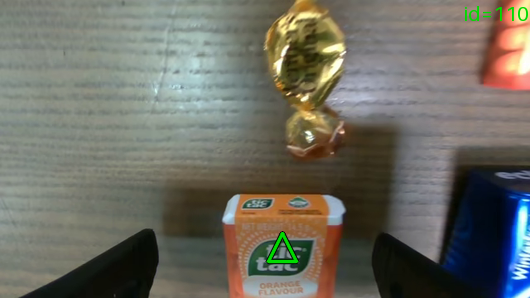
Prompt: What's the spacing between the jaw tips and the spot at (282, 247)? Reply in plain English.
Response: The spot at (282, 247) lies roughly 1.5 cm from the fingertips.

